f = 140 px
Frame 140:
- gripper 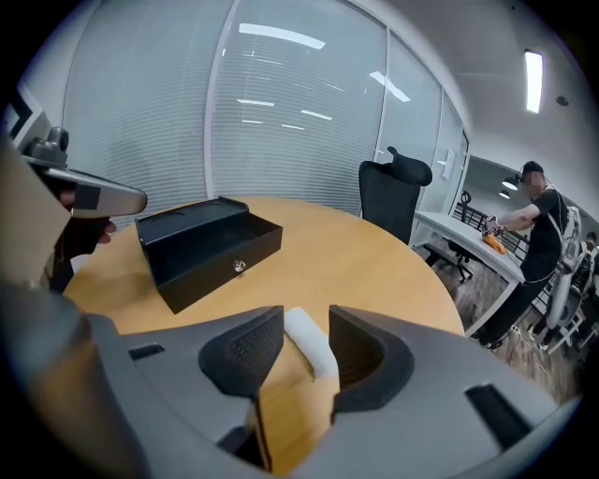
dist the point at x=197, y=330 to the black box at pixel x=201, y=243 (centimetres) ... 25.0
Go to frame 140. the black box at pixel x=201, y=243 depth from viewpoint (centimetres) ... 25.4
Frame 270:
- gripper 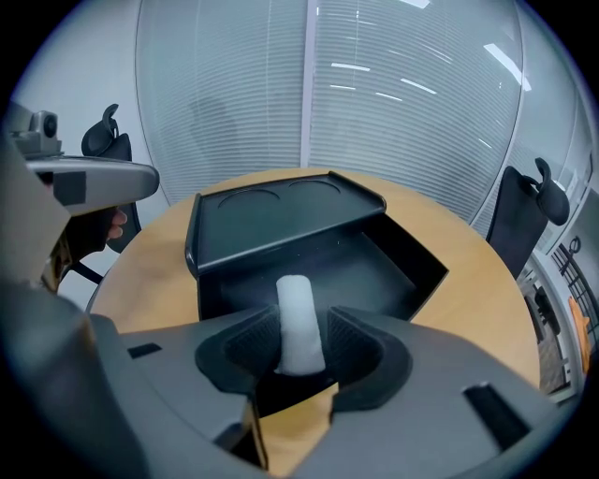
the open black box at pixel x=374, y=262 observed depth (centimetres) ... 18.9
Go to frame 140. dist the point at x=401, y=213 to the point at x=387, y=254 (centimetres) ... 55.7
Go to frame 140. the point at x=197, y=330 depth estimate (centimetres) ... 5.7
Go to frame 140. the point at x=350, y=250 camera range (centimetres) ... 35.6
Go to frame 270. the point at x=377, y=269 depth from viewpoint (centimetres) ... 18.0
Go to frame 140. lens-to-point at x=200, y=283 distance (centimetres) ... 16.7
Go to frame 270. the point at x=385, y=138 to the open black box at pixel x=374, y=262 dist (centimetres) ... 55.8
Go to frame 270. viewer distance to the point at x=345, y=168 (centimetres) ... 56.6
